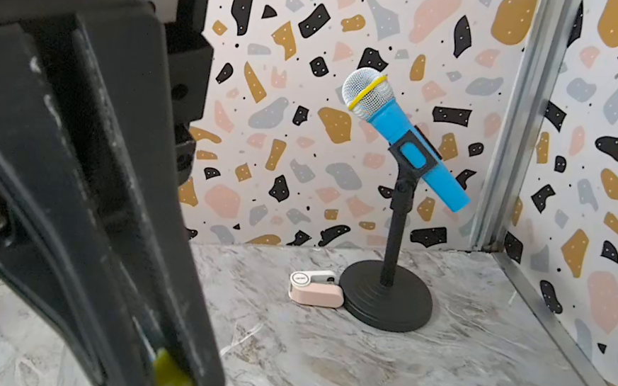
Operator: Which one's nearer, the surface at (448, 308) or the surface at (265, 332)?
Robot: The surface at (265, 332).
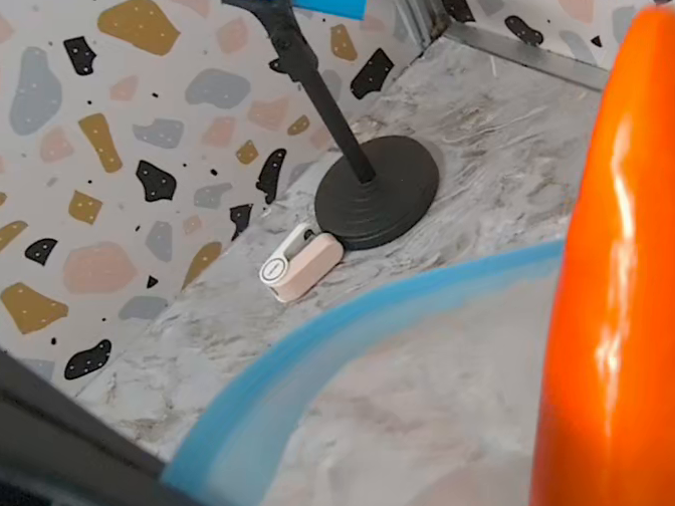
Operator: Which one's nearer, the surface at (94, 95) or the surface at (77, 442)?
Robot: The surface at (77, 442).
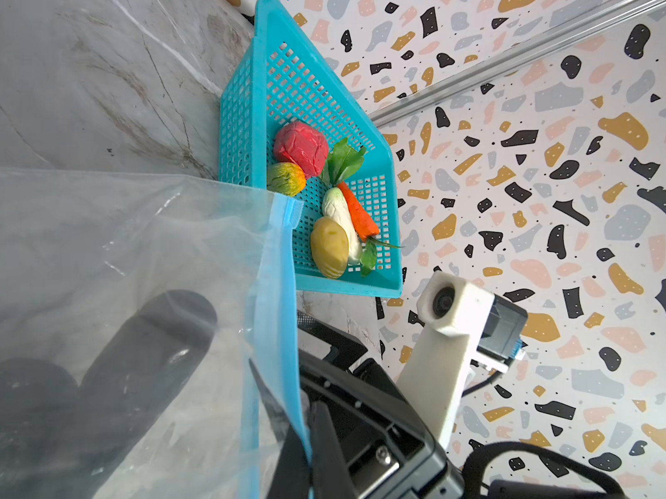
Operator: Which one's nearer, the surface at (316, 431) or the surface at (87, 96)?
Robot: The surface at (316, 431).
